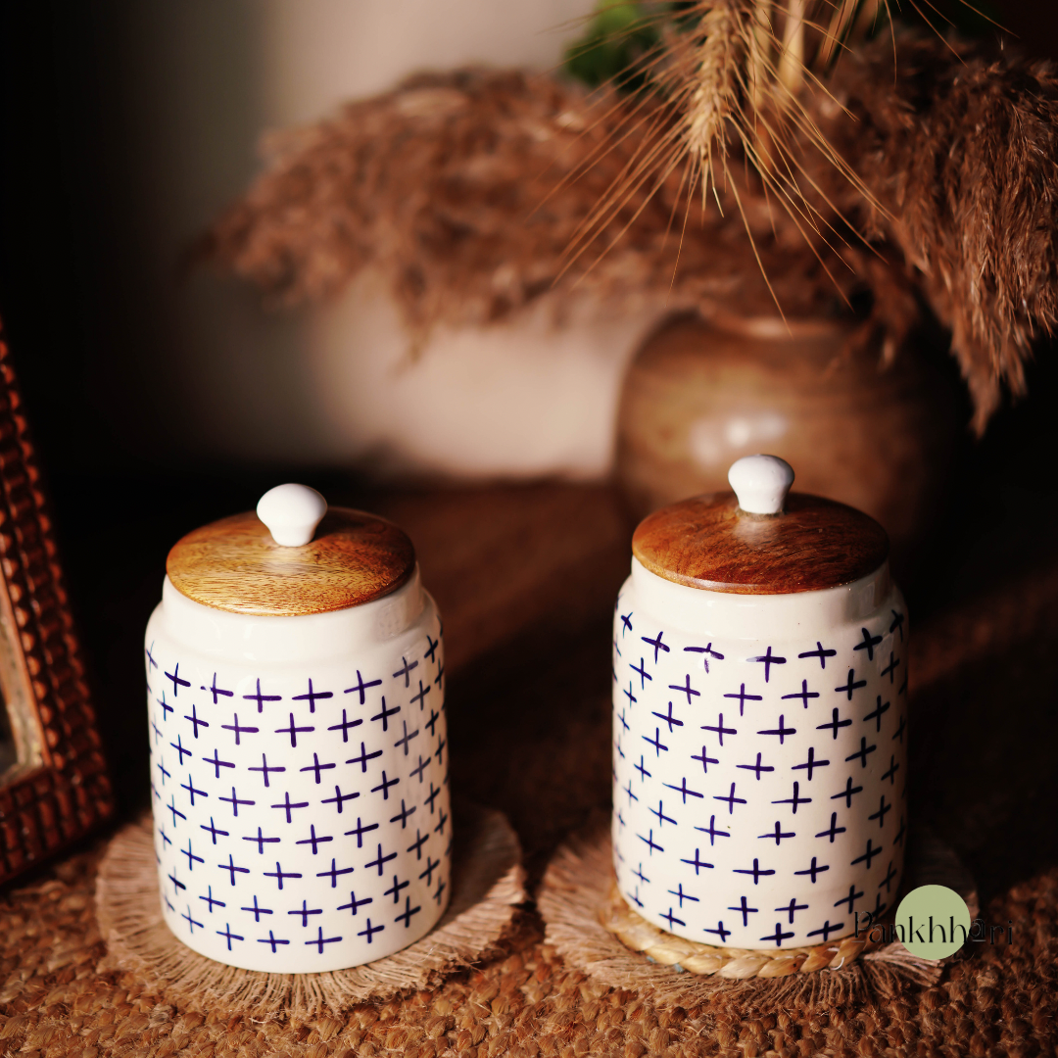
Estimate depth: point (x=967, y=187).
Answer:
Around 582mm
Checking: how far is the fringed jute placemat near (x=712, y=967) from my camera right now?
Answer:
Around 549mm
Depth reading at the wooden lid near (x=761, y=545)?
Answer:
Around 526mm
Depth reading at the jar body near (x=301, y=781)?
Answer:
Around 526mm
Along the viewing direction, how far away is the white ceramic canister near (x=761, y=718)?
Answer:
Around 523mm
